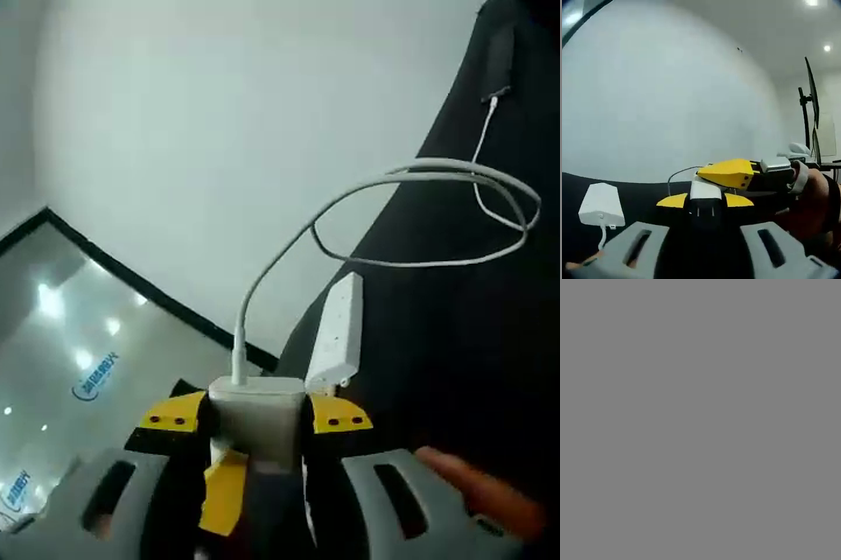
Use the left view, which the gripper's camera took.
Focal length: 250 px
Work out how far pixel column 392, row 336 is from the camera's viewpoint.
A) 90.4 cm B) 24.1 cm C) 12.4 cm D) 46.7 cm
B)
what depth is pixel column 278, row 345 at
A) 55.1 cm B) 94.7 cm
B)
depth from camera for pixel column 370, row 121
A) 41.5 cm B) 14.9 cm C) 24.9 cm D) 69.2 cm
A)
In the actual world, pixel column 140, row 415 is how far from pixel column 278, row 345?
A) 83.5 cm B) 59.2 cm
B)
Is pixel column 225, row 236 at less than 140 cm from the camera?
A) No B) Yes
B)
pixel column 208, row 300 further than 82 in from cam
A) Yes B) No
B)
